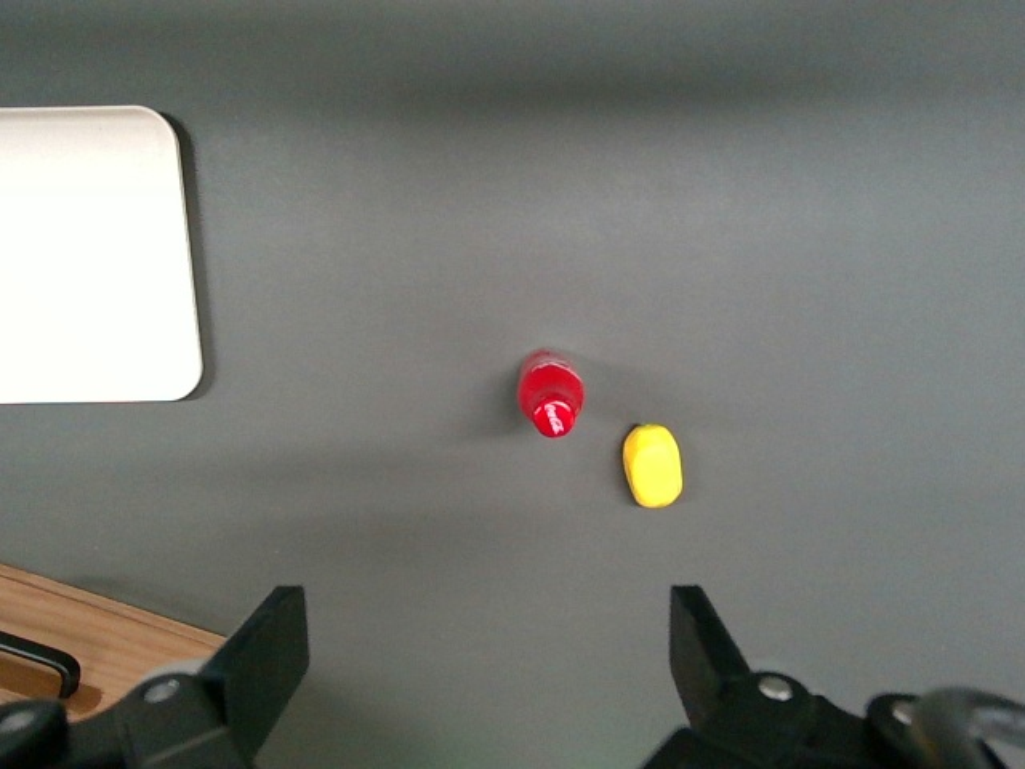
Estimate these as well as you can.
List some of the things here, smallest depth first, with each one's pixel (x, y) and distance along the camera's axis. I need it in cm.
- red bottle: [550, 390], 43.0 cm
- yellow block: [654, 468], 55.7 cm
- white tray: [98, 298], 57.7 cm
- wooden drawer: [116, 644], 57.8 cm

